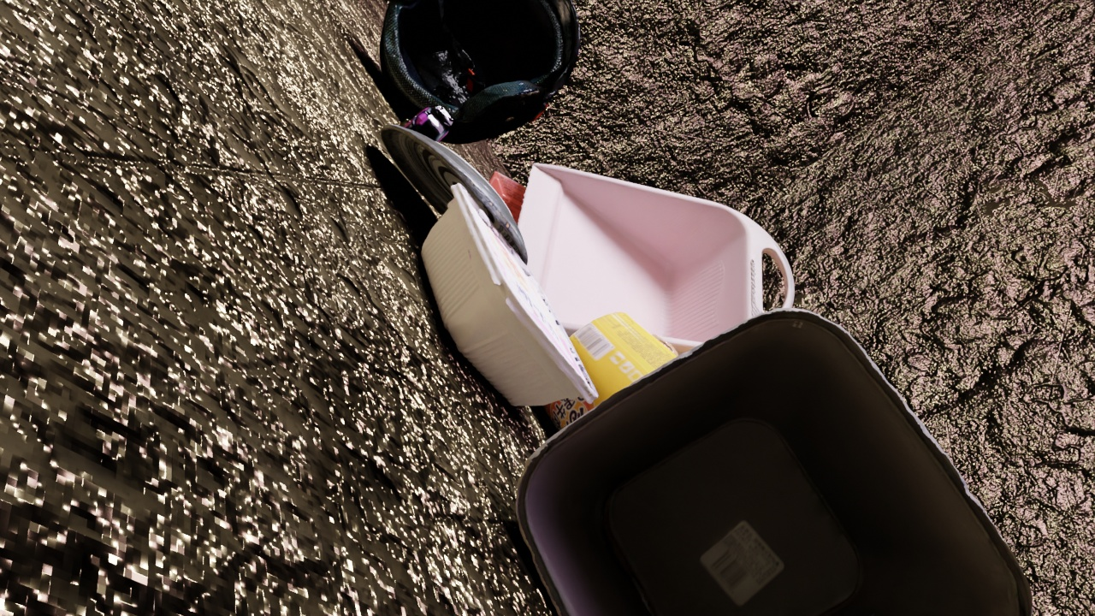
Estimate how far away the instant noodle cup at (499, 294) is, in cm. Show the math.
Endpoints: (454, 184), (577, 398)
Physical size ≈ 18.7 cm
Size in pixels = √((577 − 454)² + (398 − 184)²) = 247 px
Focal length ≈ 780 px
Depth = focal length × physical size ÷ size in pixels = 780 × 18.7 ÷ 247 = 59.1 cm
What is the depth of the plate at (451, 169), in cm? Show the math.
Endpoints: (382, 127), (527, 257)
Physical size ≈ 17.6 cm
Size in pixels = √((527 − 382)² + (257 − 127)²) = 195 px
Depth = focal length × physical size ÷ size in pixels = 780 × 17.6 ÷ 195 = 70.4 cm
